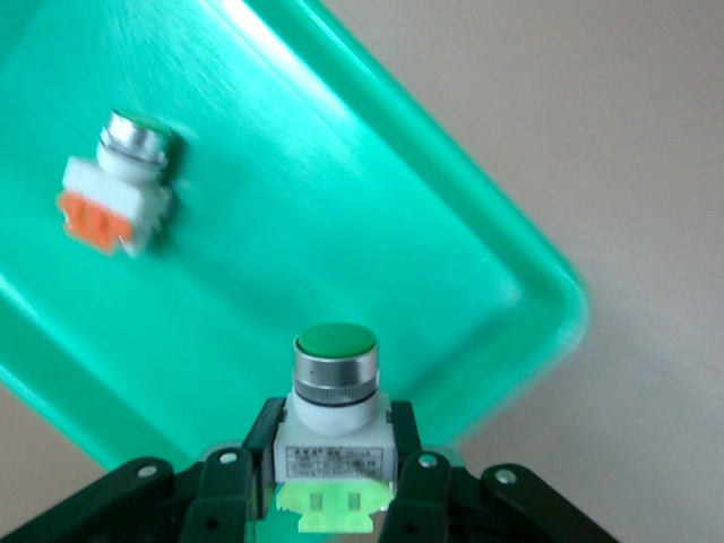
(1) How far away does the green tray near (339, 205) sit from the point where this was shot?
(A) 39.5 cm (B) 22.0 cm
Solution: B
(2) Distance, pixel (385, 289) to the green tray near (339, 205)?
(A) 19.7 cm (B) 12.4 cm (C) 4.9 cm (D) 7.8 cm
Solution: C
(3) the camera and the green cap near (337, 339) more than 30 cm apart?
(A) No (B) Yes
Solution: A
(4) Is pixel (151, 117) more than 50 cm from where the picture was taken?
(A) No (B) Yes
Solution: A
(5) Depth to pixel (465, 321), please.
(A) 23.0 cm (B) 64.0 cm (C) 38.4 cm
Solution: A
